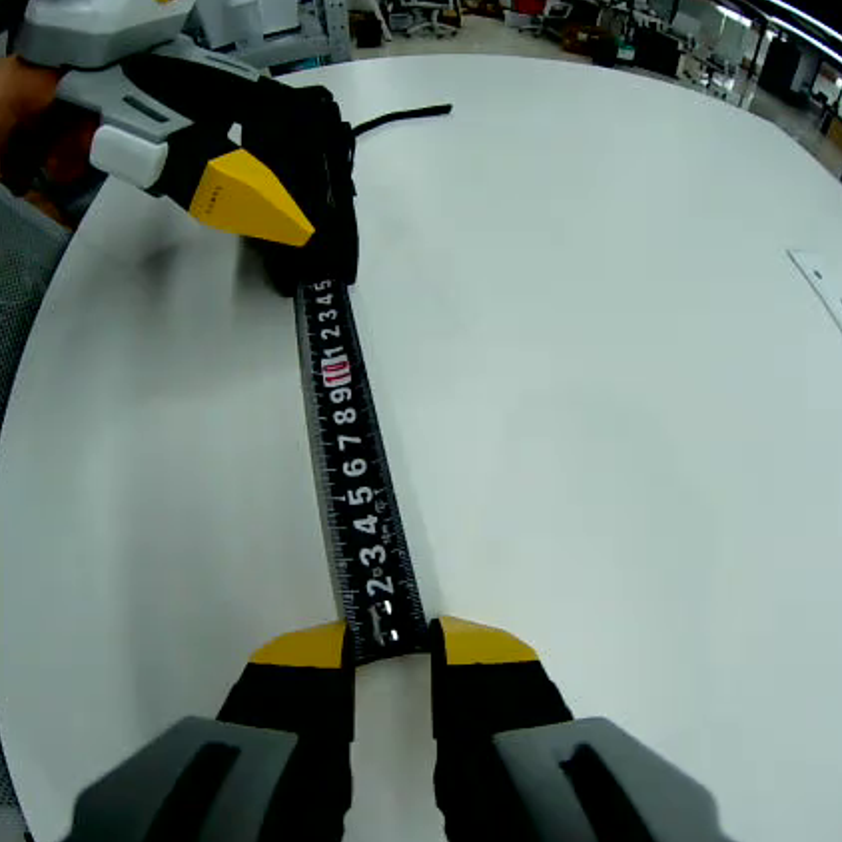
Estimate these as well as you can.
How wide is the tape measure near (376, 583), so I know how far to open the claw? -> 2.2cm.
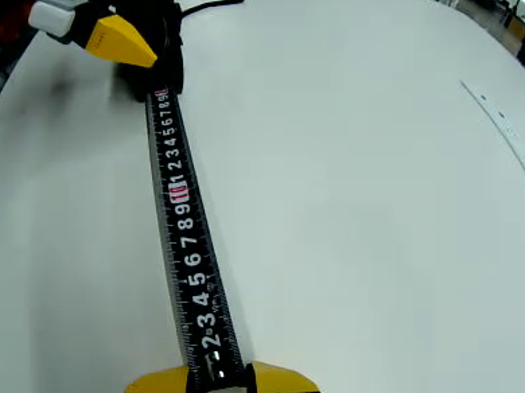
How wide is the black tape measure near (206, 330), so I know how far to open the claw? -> 2.2cm.
